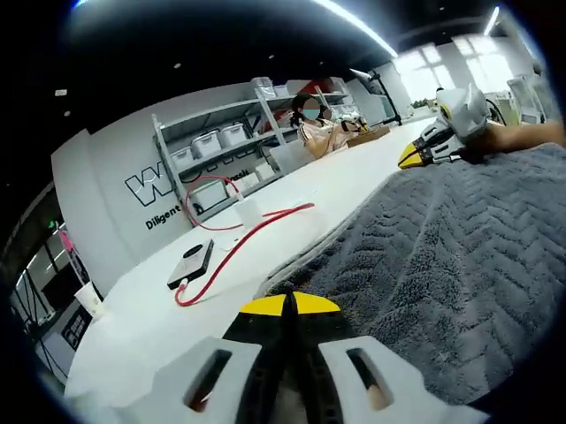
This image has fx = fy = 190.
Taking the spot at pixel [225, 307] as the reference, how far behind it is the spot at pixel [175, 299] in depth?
5.3 cm
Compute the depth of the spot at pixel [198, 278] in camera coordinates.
25.9 cm
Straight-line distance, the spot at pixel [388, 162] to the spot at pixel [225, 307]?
38.9 cm
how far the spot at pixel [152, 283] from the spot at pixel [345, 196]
46.6 cm
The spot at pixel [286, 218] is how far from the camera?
33.1 cm
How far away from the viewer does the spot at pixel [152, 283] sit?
33.9 cm
